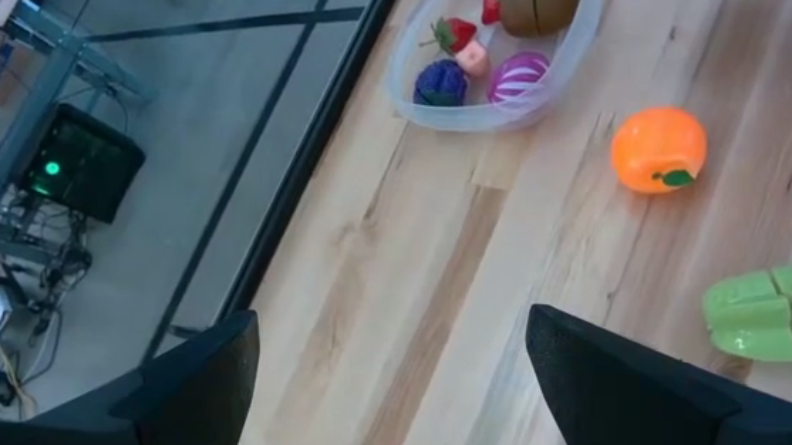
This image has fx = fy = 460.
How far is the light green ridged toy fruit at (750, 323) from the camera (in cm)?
24.9
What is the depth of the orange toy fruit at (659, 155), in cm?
29.0
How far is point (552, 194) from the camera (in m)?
0.358
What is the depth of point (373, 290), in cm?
42.1
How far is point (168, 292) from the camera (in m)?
2.085
